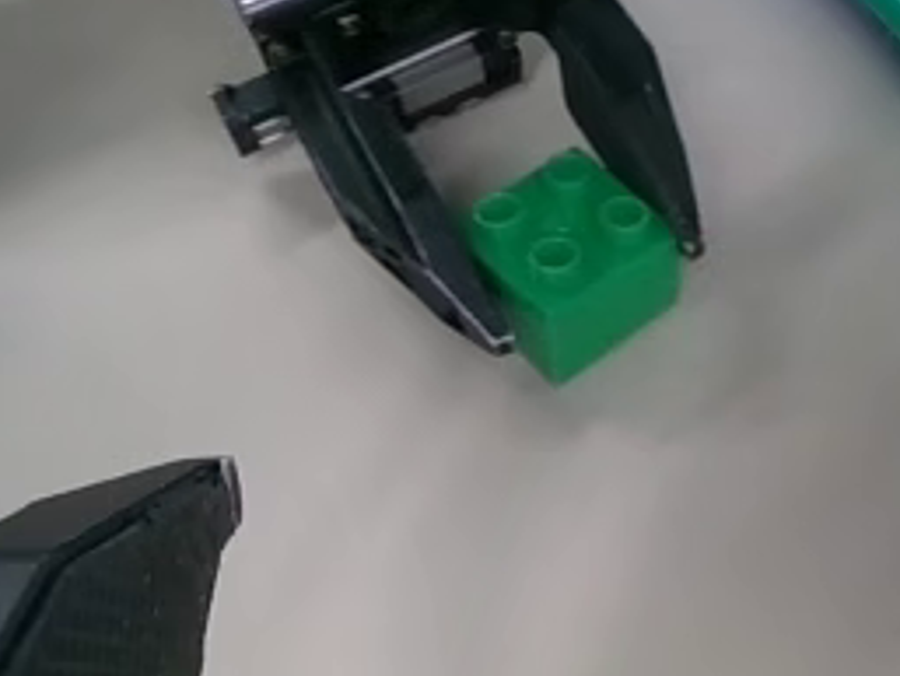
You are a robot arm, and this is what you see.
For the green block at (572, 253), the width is 3 centimetres.
